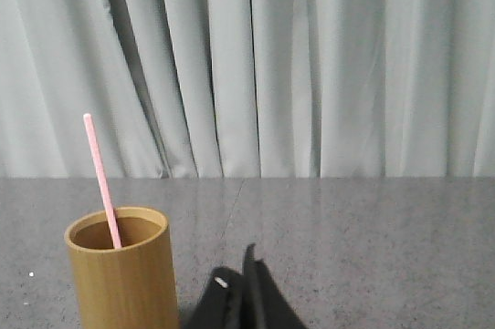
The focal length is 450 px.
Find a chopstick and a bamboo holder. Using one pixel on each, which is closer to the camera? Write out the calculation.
Chopstick: at (102, 179), depth ≈ 39.3 cm
Bamboo holder: at (122, 292), depth ≈ 33.9 cm
Comparison: 33.9 < 39.3
Closer: bamboo holder
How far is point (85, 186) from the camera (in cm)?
84.1
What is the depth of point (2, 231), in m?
0.673
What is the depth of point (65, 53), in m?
0.803
